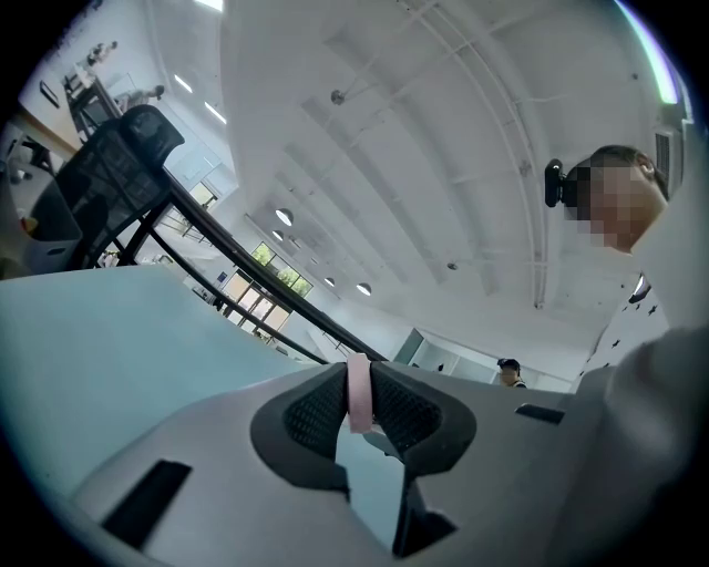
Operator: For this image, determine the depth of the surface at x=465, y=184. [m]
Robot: 2.042
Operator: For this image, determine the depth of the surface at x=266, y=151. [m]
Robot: 3.056
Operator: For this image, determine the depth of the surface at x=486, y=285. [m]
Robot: 3.192
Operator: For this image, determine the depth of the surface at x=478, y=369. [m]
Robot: 3.926
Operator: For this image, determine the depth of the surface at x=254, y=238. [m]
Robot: 6.260
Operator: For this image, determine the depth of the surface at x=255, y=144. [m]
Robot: 2.573
